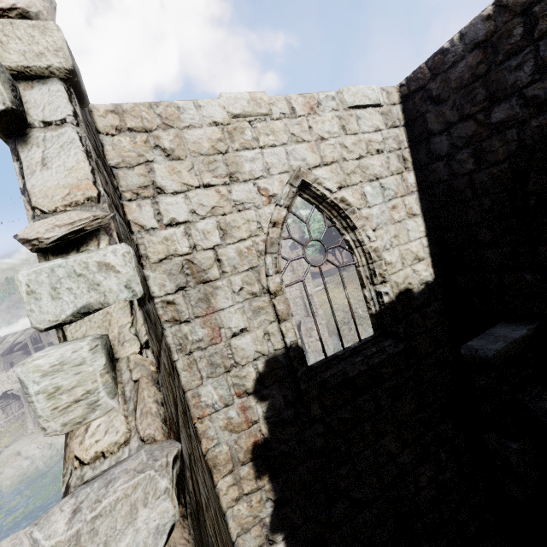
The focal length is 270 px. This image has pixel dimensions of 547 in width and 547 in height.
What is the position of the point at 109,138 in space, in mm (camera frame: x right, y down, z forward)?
(-2000, -1655, 3342)

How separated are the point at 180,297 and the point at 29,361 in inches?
91.2

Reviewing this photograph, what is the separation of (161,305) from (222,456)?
2.14 m

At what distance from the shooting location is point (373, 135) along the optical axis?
16.0 ft

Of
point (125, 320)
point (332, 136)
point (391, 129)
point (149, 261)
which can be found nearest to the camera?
point (125, 320)

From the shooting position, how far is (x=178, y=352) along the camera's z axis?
3473 mm

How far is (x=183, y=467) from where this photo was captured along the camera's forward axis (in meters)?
1.36

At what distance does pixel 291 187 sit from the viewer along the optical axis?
4.16 metres

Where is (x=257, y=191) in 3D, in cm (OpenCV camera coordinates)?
(-23, -119, 400)

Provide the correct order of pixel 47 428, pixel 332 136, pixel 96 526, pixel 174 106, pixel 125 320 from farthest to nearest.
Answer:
pixel 332 136
pixel 174 106
pixel 125 320
pixel 47 428
pixel 96 526

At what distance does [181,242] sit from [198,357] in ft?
4.99

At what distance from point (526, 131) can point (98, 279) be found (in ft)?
17.4

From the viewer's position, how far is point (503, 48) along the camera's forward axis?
367 cm

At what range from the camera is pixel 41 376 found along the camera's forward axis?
1220 mm

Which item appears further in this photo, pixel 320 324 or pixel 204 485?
pixel 320 324

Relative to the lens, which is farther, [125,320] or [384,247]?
[384,247]

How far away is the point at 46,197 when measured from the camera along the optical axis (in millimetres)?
1692

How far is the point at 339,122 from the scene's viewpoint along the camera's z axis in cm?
462

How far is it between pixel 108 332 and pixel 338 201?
12.6ft

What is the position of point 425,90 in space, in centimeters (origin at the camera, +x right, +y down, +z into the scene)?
(262, -316, 472)

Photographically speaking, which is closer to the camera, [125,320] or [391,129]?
[125,320]

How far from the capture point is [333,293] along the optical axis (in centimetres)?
3400

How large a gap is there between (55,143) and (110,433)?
1.80m
